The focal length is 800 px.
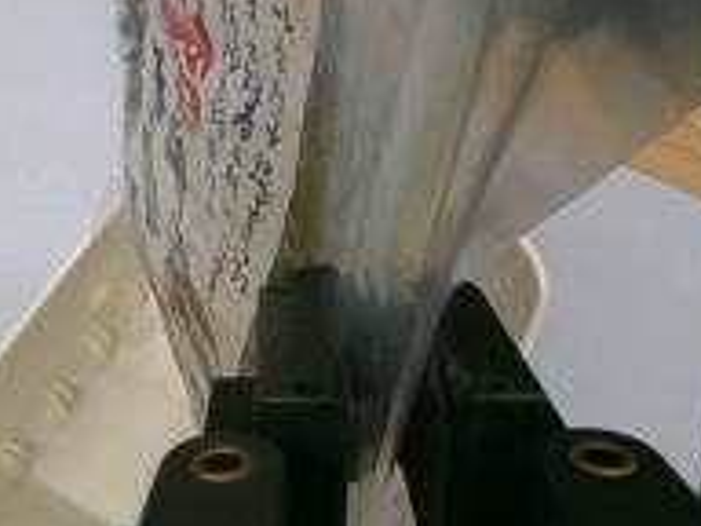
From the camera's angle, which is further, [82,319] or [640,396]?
[640,396]

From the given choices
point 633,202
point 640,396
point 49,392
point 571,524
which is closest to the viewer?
point 571,524

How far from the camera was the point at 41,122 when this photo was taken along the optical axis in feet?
1.150

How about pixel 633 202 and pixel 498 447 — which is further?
pixel 633 202

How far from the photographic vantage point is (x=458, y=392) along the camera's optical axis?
7.8cm

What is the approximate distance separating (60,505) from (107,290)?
0.077 metres

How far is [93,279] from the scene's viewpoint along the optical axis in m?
0.274

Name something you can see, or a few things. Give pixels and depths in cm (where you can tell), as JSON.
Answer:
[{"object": "bag", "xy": [253, 60]}, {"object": "tray", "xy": [16, 462], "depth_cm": 26.1}]

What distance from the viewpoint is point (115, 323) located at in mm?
294

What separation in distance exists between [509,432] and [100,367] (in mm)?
241

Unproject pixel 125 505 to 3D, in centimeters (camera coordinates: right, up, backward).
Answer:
(-7.9, -8.5, -27.2)

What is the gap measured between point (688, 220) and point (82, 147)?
271mm

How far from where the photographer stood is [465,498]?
7.7 centimetres

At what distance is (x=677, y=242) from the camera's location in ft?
1.171

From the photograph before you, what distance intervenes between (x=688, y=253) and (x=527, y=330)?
16.4 cm

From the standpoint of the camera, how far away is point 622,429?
312 millimetres

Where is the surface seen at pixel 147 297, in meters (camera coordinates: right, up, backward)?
(-0.079, -0.014, -0.305)

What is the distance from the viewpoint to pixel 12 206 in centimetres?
32.8
